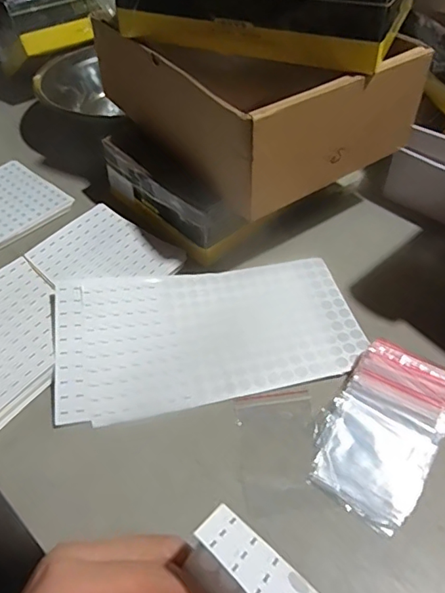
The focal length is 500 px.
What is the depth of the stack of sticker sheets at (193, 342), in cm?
42.9
